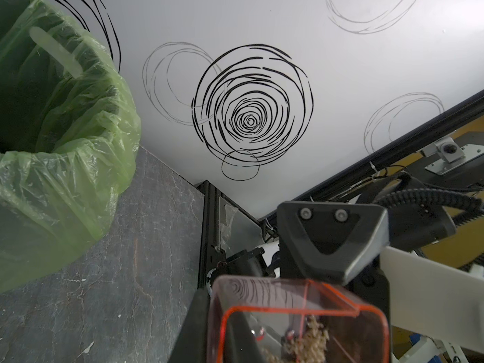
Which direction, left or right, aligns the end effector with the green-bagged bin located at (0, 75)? left
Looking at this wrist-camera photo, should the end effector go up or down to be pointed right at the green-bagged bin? up
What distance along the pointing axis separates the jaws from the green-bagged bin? about 209 mm
